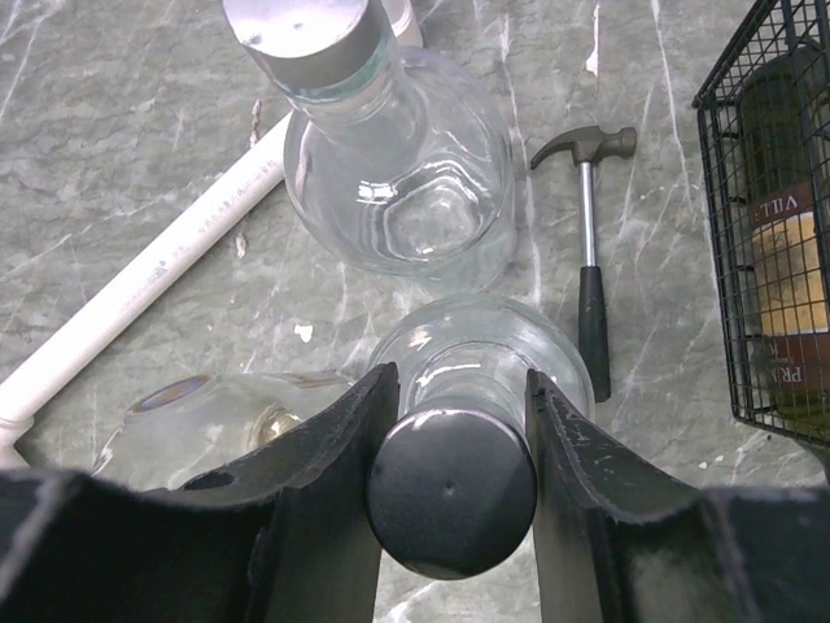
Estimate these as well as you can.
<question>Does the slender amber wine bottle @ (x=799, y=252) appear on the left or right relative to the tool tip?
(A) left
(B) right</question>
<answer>B</answer>
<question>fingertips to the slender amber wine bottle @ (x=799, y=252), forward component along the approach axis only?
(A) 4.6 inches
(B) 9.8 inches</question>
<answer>A</answer>
